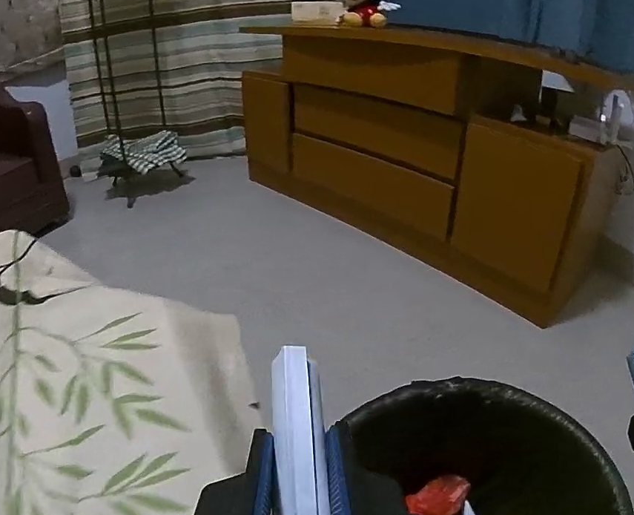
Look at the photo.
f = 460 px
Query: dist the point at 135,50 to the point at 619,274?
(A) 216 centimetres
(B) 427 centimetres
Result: (A)
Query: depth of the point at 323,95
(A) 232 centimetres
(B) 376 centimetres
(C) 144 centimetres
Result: (C)
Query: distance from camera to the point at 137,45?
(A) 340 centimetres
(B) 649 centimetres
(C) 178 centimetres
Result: (C)
